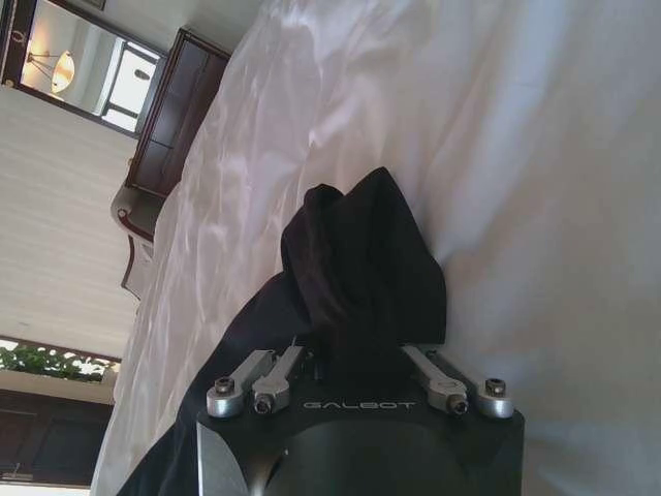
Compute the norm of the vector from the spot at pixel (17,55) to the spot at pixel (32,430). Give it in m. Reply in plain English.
The estimated distance from the spot at pixel (32,430) to the spot at pixel (17,55) is 3.472 metres.
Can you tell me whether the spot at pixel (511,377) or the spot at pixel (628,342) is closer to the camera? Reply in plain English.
Depth-wise, of the spot at pixel (511,377) and the spot at pixel (628,342), the nearer is the spot at pixel (628,342).
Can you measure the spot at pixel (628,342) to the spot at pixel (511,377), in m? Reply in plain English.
Going straight from the spot at pixel (628,342) to the spot at pixel (511,377) covers 0.037 metres.
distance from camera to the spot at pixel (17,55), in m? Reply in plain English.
From the lens, the spot at pixel (17,55) is about 2.731 metres away.
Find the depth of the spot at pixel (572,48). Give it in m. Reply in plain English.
The estimated depth of the spot at pixel (572,48) from the camera is 0.148 metres.
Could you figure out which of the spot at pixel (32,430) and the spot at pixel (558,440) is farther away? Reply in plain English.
Of the spot at pixel (32,430) and the spot at pixel (558,440), the more remote from the camera is the spot at pixel (32,430).
